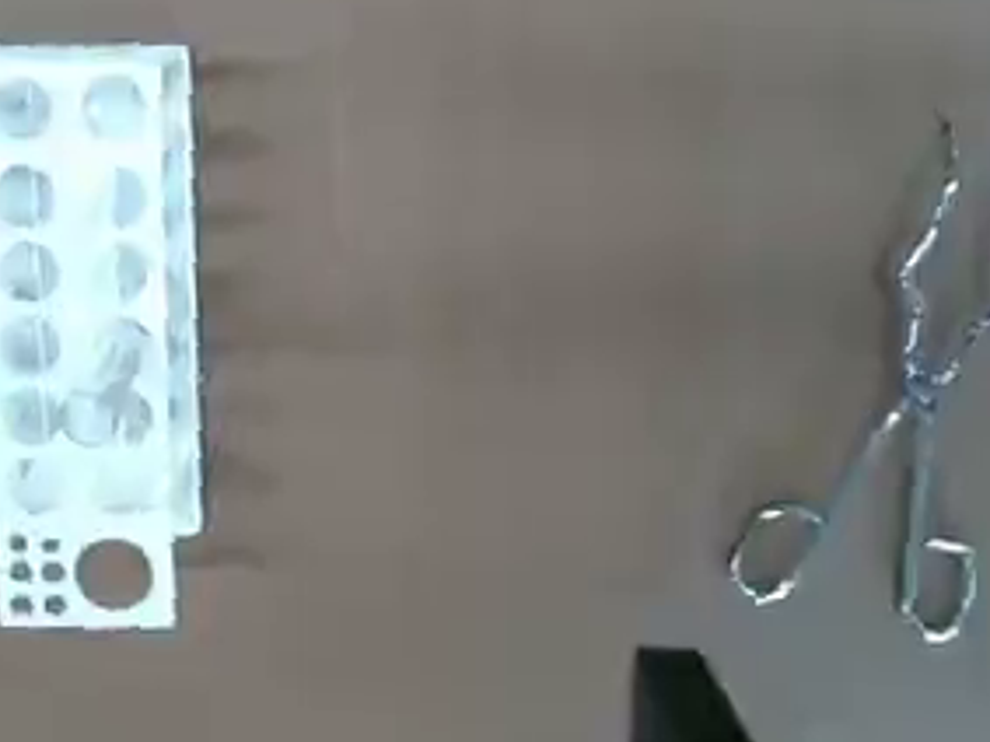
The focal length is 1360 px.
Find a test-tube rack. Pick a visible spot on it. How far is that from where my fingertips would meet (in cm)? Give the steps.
Where the fingertips would meet: at (242, 666), depth ≈ 15.6 cm
Test-tube rack: at (75, 334), depth ≈ 50.9 cm
Ahead = object depth - fingertip depth = 50.9 - 15.6 = 35.3 cm
Right of the fingertips ≈ -8.1 cm
Down from the fingertips ≈ -1.0 cm
Distance = sqrt(ahead^2 + right^2 + down^2) = sqrt(35.3^2 + (-8.1)^2 + (-1.0)^2) = 36.2 cm
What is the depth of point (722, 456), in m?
0.610
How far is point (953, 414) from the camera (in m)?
0.602
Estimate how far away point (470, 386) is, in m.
0.607
